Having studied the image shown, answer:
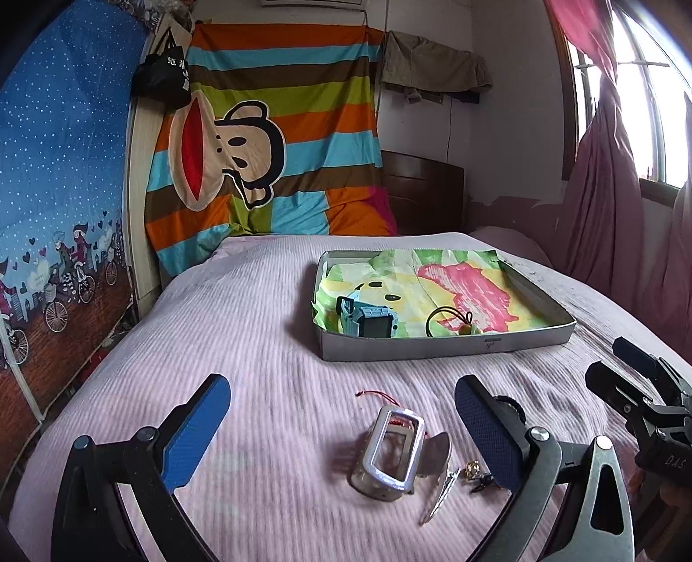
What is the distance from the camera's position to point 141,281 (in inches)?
41.27

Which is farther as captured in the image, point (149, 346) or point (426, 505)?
point (149, 346)

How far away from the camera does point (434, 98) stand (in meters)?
1.496

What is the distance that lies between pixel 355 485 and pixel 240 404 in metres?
0.094

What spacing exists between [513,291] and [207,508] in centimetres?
49.8

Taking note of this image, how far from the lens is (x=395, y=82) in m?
1.370

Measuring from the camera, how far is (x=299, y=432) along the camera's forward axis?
0.158m

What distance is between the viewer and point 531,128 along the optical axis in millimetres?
1044

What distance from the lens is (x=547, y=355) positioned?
0.249 m

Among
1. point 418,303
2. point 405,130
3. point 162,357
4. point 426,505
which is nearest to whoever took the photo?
point 426,505

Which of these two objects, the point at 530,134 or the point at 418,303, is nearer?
the point at 418,303

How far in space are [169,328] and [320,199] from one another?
1205mm

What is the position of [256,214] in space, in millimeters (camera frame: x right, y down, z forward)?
(-433, -325, 1234)

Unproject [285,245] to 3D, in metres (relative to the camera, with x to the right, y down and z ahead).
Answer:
(-0.115, -0.068, 0.499)

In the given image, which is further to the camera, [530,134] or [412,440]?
[530,134]

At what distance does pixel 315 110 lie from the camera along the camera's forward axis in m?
1.357

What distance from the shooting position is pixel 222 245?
1077 millimetres

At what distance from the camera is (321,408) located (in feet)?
0.597

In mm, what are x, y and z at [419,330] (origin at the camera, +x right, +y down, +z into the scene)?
(86, 58, 307)

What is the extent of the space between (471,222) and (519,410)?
174.0 cm

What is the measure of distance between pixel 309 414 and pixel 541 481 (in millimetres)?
161

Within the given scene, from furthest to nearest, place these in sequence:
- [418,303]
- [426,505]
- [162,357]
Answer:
[418,303] > [162,357] > [426,505]

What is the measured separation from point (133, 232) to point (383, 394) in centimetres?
131.2
